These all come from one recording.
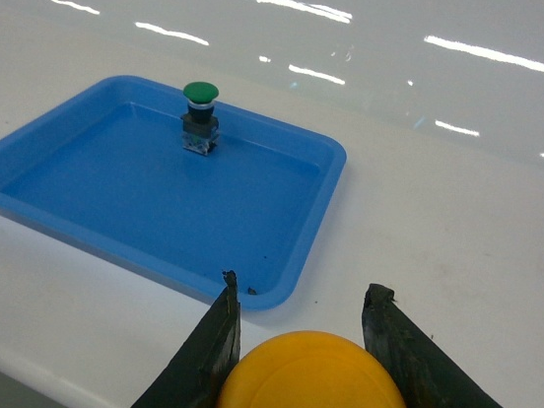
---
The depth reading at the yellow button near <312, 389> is 68 mm.
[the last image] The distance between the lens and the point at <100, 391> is 264 mm.
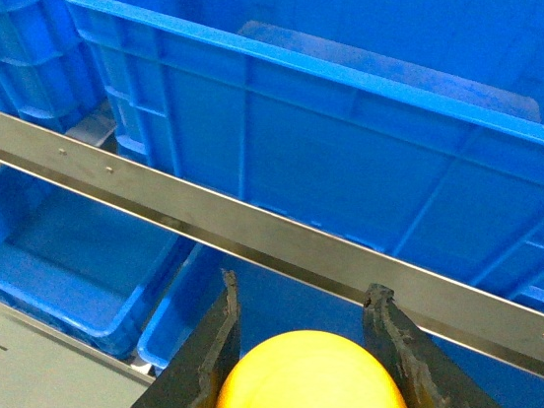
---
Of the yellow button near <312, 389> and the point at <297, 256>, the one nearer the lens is the yellow button near <312, 389>.
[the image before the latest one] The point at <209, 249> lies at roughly 360 mm from the camera.
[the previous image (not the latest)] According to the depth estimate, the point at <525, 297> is 380 mm from the camera.
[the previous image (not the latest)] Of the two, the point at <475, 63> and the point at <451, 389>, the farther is the point at <475, 63>.
